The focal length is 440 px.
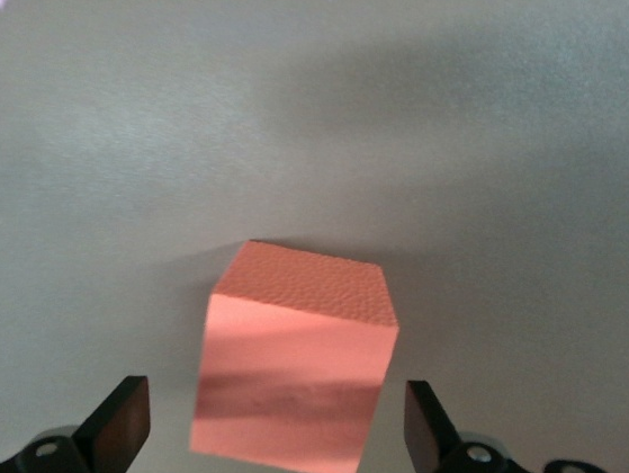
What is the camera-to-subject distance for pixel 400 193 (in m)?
0.18

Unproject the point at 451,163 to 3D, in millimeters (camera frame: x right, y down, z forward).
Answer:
(57, -30, 182)

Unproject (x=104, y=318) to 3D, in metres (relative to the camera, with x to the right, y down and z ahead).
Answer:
(-0.100, 0.039, 0.203)

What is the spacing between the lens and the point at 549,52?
0.17 metres

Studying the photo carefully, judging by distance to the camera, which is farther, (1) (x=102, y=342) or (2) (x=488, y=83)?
(1) (x=102, y=342)

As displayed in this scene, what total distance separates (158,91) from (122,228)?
6.1cm

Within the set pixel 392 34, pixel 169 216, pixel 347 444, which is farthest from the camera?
pixel 169 216

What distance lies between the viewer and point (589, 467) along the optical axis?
97 millimetres

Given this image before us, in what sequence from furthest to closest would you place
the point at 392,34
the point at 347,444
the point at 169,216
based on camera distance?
1. the point at 169,216
2. the point at 392,34
3. the point at 347,444

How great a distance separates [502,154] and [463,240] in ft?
0.13

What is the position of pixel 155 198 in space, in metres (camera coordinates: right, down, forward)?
(-0.069, -0.016, 0.188)

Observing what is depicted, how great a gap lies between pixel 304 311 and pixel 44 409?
0.17 metres

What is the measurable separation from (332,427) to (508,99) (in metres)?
0.14

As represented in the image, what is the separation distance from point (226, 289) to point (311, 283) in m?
0.03

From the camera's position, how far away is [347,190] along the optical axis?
0.19 metres

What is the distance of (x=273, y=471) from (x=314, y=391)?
0.363ft

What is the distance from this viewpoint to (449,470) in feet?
0.32

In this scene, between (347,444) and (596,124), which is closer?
(347,444)

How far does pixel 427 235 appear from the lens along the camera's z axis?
0.19 meters

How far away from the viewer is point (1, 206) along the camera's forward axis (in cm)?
19.0

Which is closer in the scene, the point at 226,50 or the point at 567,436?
the point at 226,50

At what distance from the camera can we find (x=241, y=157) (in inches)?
7.19

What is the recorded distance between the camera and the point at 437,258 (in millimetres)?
193
